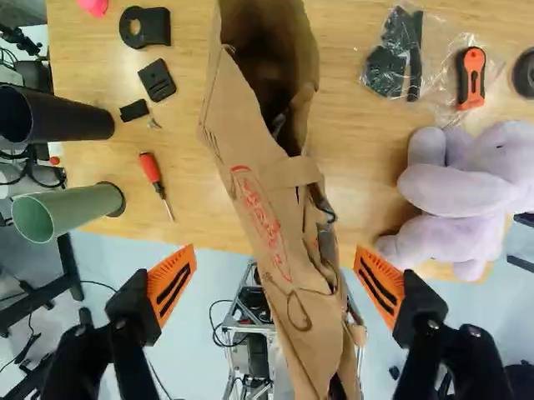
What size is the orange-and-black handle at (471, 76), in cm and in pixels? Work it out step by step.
Real size ≈ 10.4 cm
Edge pixels: (471, 47), (471, 107)
Size in pixels = 107 - 47 = 60 px
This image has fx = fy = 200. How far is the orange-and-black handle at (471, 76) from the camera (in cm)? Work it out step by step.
Depth = focal length * real size / size in pixels = 200 * 10.4 / 60 = 34.7 cm
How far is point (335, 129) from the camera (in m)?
0.410
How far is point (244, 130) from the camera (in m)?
0.176
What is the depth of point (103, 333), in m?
0.103
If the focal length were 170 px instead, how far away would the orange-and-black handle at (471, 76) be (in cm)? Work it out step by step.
Depth = focal length * real size / size in pixels = 170 * 10.4 / 60 = 29.5 cm
